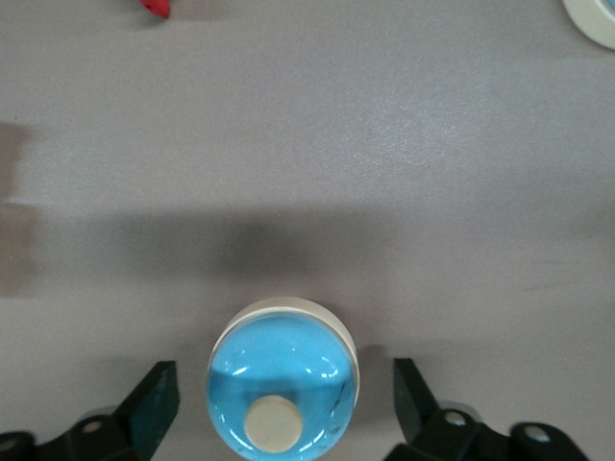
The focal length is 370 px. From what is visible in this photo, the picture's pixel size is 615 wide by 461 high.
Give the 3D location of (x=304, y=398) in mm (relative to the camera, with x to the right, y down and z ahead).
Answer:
(-2, 58, 129)

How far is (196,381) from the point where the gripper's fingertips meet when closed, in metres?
0.041

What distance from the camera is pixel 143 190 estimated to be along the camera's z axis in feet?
0.514

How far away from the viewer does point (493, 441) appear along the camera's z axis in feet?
0.333

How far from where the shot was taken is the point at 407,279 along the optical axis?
0.517 ft

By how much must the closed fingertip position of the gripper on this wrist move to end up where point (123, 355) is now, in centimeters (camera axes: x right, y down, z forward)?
(-7.3, -0.4, 0.2)

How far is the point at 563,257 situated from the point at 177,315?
167 millimetres

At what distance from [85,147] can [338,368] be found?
137 mm

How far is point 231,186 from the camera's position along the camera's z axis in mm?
155

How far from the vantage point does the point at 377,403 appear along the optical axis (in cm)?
16.5

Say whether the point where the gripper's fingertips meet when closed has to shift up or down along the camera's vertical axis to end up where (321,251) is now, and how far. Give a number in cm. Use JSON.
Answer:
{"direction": "up", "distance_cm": 5.2}

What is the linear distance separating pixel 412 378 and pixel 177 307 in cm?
10.1

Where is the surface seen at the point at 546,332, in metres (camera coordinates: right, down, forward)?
(0.101, 0.043, 0.158)

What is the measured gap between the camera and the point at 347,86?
0.149m

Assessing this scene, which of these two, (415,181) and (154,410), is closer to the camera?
(154,410)

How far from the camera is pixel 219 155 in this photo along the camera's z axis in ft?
0.505

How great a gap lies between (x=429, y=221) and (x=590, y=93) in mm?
80

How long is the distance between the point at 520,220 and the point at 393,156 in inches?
2.33

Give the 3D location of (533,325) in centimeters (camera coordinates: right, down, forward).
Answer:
(9.6, 4.0, 15.8)

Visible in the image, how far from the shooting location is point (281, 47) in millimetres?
148

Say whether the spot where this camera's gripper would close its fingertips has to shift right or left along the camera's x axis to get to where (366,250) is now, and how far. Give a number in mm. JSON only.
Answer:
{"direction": "right", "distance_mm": 35}

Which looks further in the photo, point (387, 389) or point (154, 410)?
point (387, 389)

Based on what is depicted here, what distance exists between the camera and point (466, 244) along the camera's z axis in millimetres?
155

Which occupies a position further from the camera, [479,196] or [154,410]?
[479,196]

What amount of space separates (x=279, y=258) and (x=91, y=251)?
8.2 centimetres
